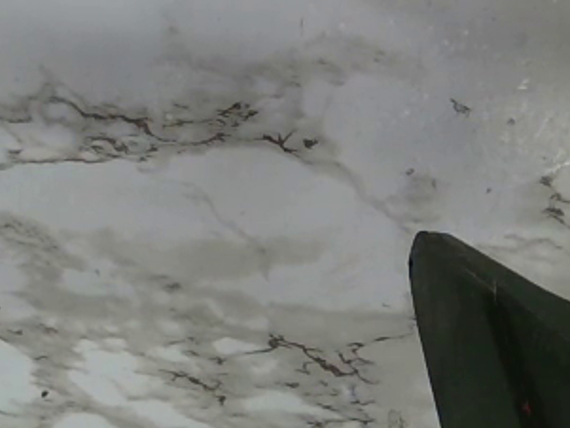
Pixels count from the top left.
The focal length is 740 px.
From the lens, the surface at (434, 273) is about fourteen centimetres away.
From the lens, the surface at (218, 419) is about twenty-five centimetres away.
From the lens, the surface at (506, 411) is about eleven centimetres away.
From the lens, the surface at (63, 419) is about twenty-five centimetres away.
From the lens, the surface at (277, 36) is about nineteen centimetres away.
